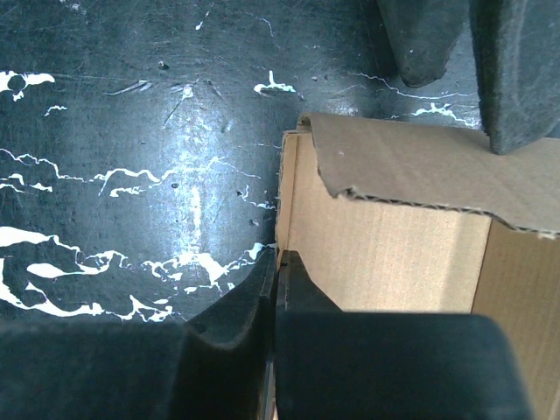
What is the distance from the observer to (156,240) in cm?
16.6

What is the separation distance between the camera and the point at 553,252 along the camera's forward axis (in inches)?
4.80

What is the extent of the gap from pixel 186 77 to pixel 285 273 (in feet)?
0.296

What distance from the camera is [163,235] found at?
166mm

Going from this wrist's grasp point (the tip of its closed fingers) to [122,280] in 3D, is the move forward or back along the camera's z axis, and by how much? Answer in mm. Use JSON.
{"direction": "forward", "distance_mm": 21}

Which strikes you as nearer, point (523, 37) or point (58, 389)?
point (58, 389)

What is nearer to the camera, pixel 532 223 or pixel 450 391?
pixel 450 391

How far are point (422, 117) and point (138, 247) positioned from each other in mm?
132

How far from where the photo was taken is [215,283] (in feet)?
0.558

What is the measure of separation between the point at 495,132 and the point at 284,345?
0.246 feet

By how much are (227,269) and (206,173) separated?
43 millimetres

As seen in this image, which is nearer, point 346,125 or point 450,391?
point 450,391

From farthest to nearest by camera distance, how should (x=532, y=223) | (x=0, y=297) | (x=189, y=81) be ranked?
(x=0, y=297), (x=189, y=81), (x=532, y=223)

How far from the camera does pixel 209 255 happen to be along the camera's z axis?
167mm

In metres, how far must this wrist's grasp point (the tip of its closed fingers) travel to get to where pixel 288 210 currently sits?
0.022

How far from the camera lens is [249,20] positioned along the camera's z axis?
14.7 cm

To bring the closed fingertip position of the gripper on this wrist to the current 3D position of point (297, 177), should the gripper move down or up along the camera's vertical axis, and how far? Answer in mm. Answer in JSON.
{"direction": "up", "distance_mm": 33}

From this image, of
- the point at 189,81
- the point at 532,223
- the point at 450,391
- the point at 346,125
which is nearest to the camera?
the point at 450,391

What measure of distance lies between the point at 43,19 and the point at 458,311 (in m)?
0.208

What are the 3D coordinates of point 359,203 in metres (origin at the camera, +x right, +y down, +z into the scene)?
(0.033, -0.003, 0.157)

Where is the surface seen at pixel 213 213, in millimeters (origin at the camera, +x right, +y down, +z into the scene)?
(-28, 2, 164)

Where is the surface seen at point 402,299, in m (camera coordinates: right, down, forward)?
(0.054, 0.040, 0.166)

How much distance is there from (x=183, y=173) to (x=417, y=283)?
0.366 feet

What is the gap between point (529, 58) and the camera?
7.0 cm

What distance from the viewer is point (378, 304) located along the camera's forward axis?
0.167 meters

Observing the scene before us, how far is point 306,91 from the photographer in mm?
152

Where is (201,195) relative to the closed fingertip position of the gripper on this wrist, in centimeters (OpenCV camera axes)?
(-3.3, -2.5, 1.3)
